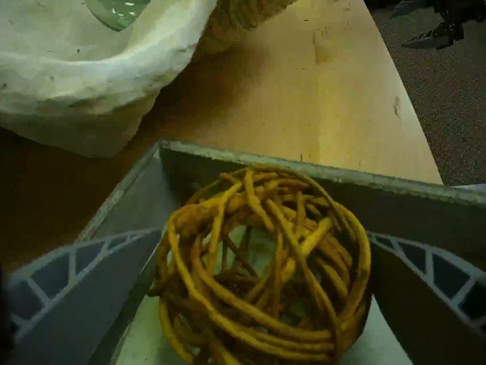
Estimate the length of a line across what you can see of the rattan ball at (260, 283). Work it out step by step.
Physical size ≈ 7.5 cm
Opposite edges: (173, 348), (353, 215)
Size in the image = √((353 − 173)² + (348 − 215)²) = 224 px
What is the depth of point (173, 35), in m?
0.117
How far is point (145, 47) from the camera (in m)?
0.113
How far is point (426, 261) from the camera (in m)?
0.072
